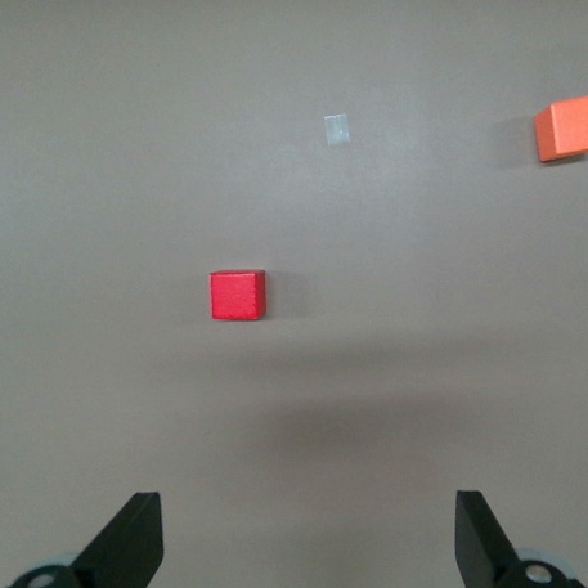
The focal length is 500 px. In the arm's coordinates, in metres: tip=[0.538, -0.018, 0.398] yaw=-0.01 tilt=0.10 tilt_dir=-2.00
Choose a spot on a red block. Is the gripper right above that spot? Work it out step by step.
Red block: at (238, 290)
Spot straight below the gripper: (347, 305)
Gap right in the image ≈ -0.110 m
Gap up in the image ≈ 0.024 m
Image right, in the arm's axes = (cos(yaw), sin(yaw)) = (cos(-0.01), sin(-0.01)) = (1.000, -0.010)
Image up, in the arm's axes = (-sin(yaw), cos(yaw)) = (0.010, 1.000)
Move = gap right × image right + gap up × image up = -0.110 × (1.000, -0.010) + 0.024 × (0.010, 1.000) = (-0.110, 0.025) m
Goal = tip + move = (0.538, -0.018) + (-0.110, 0.025) = (0.428, 0.007) m
Distance to move = √((-0.110)² + 0.025²) = 0.113 m
Lined up (within 0.02 m)? 0.113 ≥ 0.02, so no
